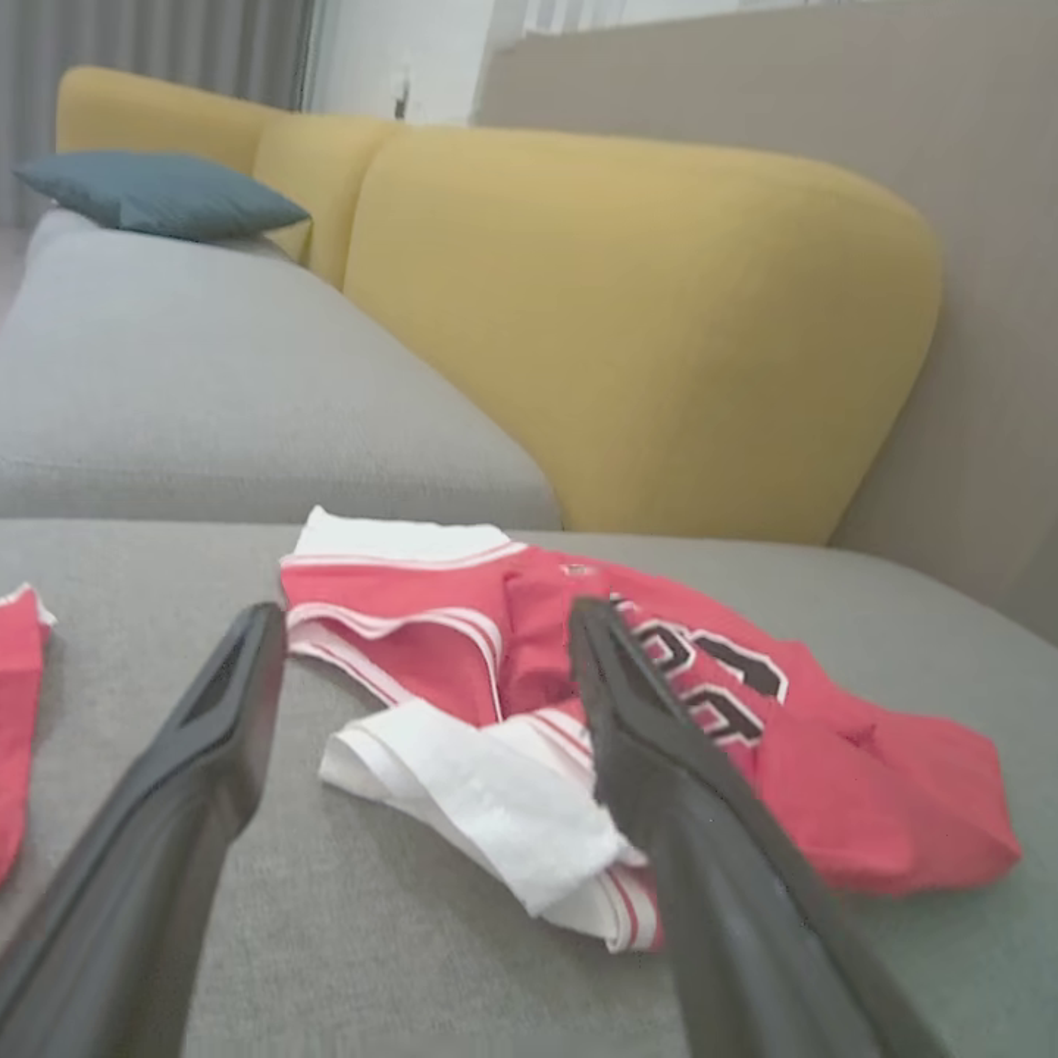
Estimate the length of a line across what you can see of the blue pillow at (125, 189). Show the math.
True size ≈ 63.3 cm
Opposite edges: (20, 178), (305, 210)
Size in pixels = √((305 - 20)² + (210 - 178)²) = 287 px
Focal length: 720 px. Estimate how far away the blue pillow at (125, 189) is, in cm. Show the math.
Distance = focal length × true size / size in pixels = 720 × 63.3 / 287 = 158.8 cm
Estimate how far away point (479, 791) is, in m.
0.215
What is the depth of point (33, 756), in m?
0.243
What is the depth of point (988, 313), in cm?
70.5
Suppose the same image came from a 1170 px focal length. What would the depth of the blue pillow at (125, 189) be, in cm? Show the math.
Distance = focal length × true size / size in pixels = 1170 × 63.3 / 287 = 258.1 cm
